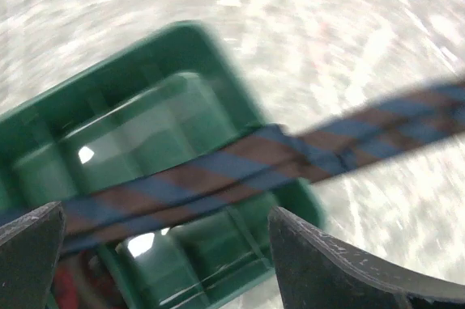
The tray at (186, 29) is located 23 cm from the end effector's fingertips.
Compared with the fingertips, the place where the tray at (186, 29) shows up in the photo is higher.
